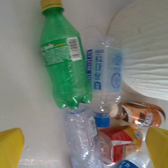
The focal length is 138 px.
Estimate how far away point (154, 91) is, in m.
0.257
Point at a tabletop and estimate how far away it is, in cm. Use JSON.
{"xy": [5, 70], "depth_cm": 19.4}
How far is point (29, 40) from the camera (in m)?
0.210
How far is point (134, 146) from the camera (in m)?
0.275
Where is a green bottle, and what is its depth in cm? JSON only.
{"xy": [64, 66], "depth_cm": 18.4}
